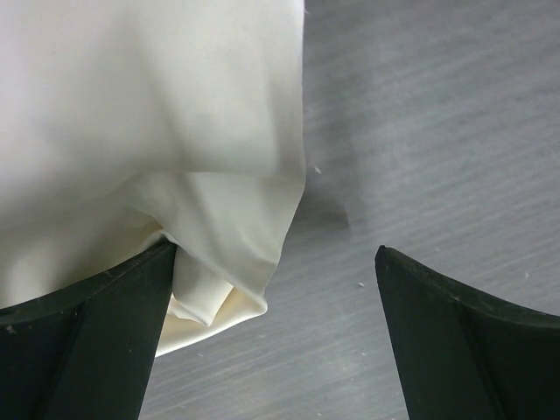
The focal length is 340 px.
<question>What's the z-distance of pixel (x=37, y=97) from the camera in cm?</question>
<answer>12.3 cm</answer>
<question>What's the camera's distance to pixel (x=501, y=19) in cm?</question>
<answer>13.6 cm</answer>
<question>For this image, determine the depth of pixel (x=46, y=303). Report lengths in cm.</question>
<answer>8.0 cm</answer>
